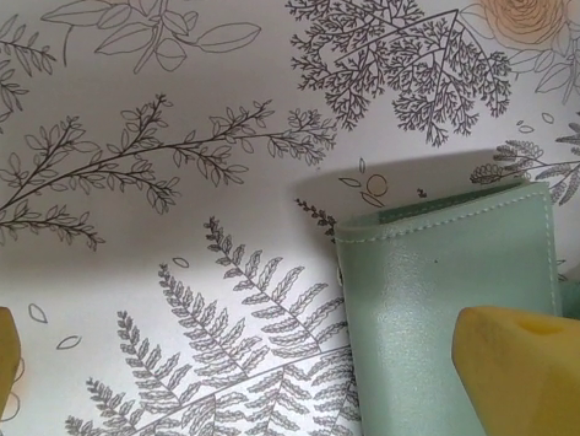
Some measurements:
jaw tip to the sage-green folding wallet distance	6.6 centimetres.
